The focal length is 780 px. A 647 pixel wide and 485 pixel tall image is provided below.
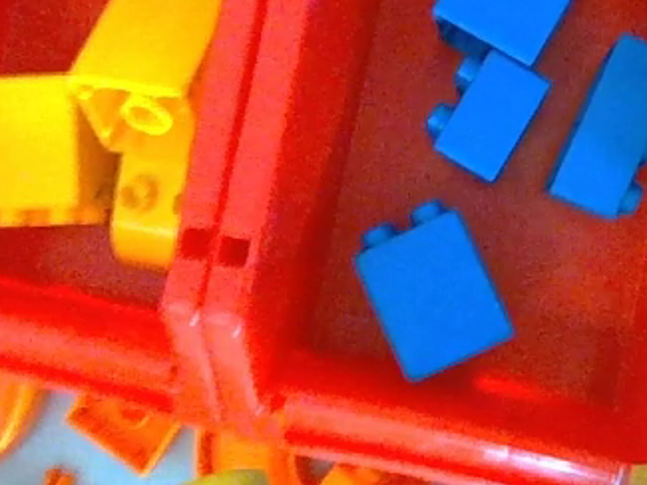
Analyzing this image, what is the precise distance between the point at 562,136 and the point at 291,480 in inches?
5.33

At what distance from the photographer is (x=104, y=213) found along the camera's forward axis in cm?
25.5

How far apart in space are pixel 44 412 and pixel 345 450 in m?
0.114

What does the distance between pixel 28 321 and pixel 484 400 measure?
13.1cm

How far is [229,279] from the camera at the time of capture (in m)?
0.177

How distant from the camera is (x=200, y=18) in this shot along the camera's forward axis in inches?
8.43

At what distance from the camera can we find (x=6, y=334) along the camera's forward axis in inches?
9.14

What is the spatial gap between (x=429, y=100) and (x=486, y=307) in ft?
0.235

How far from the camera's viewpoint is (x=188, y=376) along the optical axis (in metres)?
0.205

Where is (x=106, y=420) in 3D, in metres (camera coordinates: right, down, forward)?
(-0.067, 0.056, 0.260)

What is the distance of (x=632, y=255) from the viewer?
23.0 cm

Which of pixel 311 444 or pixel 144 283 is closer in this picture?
pixel 311 444

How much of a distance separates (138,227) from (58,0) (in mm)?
84

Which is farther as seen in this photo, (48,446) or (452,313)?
(48,446)

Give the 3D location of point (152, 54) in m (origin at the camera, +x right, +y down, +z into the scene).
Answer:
(-0.044, -0.049, 0.210)

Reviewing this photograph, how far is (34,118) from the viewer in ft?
0.776

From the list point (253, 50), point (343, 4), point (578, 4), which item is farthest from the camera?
point (578, 4)

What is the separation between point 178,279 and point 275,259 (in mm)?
23

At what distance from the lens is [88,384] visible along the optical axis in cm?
23.4

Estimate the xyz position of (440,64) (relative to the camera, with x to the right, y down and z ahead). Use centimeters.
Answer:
(3.7, -5.6, 24.2)

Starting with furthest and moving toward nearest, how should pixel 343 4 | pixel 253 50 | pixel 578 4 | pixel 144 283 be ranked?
pixel 144 283 > pixel 578 4 > pixel 343 4 > pixel 253 50

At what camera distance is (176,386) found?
0.221m

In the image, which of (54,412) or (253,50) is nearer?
(253,50)
